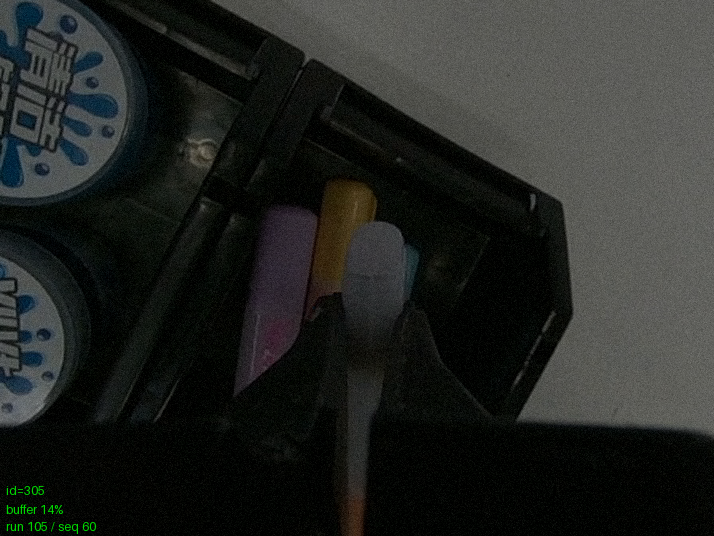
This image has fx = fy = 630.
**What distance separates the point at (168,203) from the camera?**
0.262 metres

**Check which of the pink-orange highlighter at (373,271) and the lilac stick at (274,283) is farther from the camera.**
the lilac stick

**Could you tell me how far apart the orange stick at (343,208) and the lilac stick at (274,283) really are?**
0.041 metres

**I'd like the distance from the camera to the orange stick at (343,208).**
0.253 metres

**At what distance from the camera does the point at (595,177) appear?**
0.290 metres

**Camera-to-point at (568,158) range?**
0.286 metres

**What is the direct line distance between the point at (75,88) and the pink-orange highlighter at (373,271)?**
0.112 metres

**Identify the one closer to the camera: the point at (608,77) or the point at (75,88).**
the point at (75,88)

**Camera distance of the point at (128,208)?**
0.260 metres

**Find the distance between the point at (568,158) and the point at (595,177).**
0.017 metres

